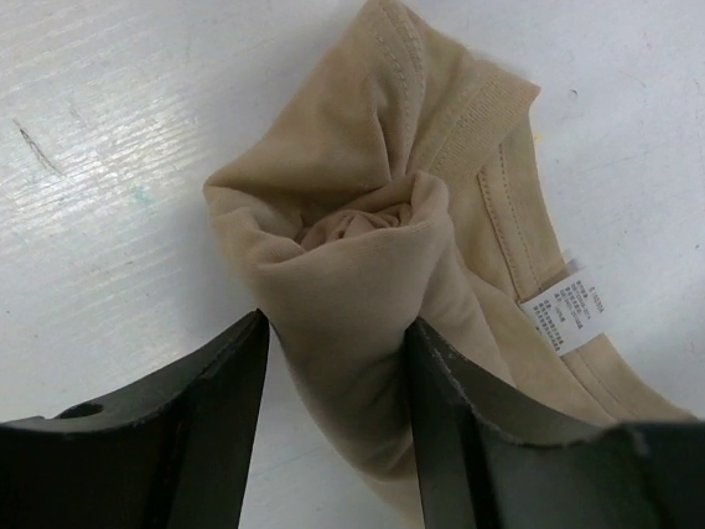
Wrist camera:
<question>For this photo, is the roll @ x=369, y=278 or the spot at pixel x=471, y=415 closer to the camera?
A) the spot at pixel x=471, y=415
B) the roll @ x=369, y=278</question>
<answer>A)</answer>
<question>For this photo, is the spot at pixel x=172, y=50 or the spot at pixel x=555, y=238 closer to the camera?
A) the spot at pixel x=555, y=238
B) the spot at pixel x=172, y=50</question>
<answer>B)</answer>
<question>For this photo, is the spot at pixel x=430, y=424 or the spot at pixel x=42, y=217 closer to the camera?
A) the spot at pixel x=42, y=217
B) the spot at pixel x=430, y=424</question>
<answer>B)</answer>
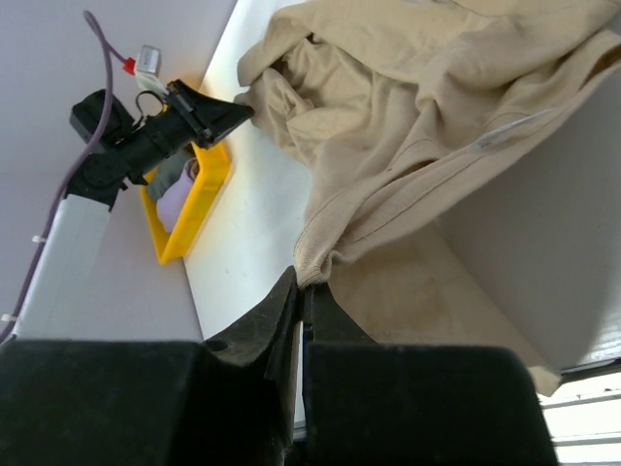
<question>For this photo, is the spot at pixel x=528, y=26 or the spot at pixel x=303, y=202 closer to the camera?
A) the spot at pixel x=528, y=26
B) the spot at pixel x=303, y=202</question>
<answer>A)</answer>
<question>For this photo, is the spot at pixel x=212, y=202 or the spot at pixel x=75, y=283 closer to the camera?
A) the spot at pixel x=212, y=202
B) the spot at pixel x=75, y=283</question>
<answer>B)</answer>
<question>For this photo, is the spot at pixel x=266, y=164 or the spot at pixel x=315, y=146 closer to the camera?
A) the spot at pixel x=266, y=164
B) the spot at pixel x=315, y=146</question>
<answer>B)</answer>
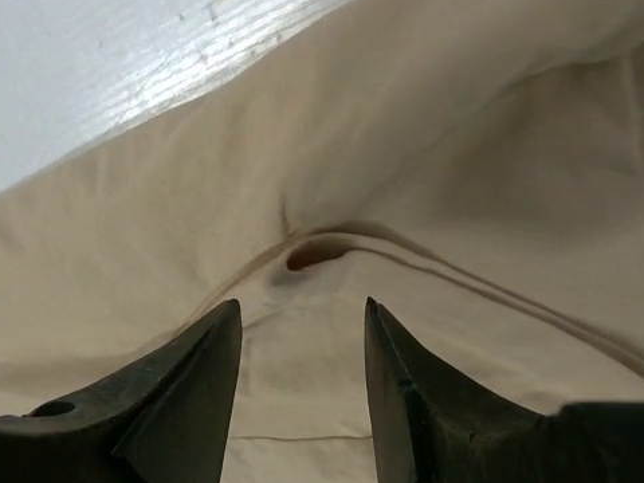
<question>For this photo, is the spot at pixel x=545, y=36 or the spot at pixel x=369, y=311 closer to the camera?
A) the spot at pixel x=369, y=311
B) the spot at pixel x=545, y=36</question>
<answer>B)</answer>
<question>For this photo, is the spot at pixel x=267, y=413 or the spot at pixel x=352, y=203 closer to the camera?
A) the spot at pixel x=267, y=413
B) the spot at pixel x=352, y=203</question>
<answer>B)</answer>
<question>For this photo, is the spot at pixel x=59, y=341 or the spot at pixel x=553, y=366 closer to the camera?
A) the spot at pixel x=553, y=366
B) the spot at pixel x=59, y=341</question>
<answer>A)</answer>
